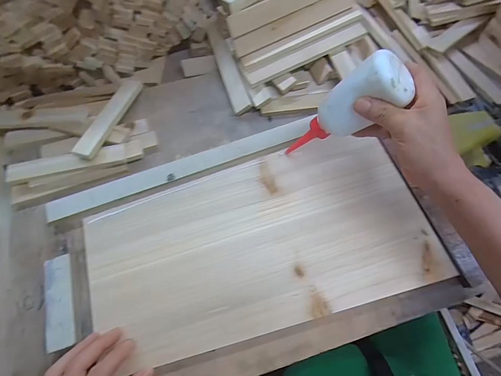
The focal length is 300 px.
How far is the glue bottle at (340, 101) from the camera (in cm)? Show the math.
Opposite edges: (285, 153), (397, 56)
Real size ≈ 17.8 cm
Apparent size = √((397 - 285)² + (153 - 56)²) = 148 px
Depth = focal length · real size / apparent size = 300 · 17.8 / 148 = 36.1 cm
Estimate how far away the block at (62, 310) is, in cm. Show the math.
Opposite edges: (59, 255), (61, 350)
Real size ≈ 11.1 cm
Apparent size = √((61 - 59)² + (350 - 255)²) = 95 px
Depth = focal length · real size / apparent size = 300 · 11.1 / 95 = 35.1 cm
